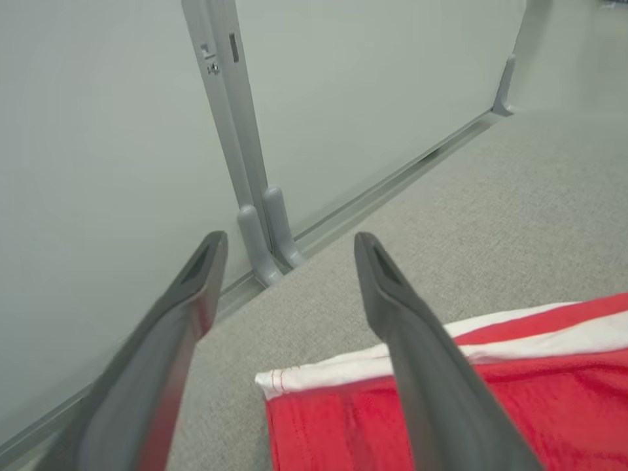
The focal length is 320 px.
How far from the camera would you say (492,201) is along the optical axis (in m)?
0.346

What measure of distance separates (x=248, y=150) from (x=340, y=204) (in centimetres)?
31.2

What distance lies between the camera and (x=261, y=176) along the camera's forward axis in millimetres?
551

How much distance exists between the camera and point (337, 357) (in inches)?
8.58

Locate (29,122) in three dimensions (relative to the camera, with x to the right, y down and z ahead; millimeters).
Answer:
(-291, -116, 285)

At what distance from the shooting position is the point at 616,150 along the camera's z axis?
1.319 feet

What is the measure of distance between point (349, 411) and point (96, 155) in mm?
374

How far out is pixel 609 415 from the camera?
0.573 ft

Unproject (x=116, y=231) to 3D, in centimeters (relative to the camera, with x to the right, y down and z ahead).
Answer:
(-27.0, -0.5, 40.8)

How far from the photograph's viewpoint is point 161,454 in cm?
6.1

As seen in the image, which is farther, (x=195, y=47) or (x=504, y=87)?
(x=504, y=87)

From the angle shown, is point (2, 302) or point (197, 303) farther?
point (2, 302)

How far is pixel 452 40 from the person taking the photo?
0.734 m

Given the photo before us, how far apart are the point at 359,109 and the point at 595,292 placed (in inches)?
19.68

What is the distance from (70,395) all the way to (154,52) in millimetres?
541

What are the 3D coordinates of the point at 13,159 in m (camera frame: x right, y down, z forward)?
(-0.313, -0.079, 0.289)

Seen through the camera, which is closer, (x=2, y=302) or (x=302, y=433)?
(x=302, y=433)

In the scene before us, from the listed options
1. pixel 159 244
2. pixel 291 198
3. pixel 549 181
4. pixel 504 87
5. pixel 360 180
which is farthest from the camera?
pixel 504 87

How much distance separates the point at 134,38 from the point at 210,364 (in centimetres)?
34.5

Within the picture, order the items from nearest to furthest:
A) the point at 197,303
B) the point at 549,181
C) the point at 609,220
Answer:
1. the point at 197,303
2. the point at 609,220
3. the point at 549,181

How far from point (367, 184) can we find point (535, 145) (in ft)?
1.311

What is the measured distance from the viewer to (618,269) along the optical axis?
26.8 cm

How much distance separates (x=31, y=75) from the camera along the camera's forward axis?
26.9cm
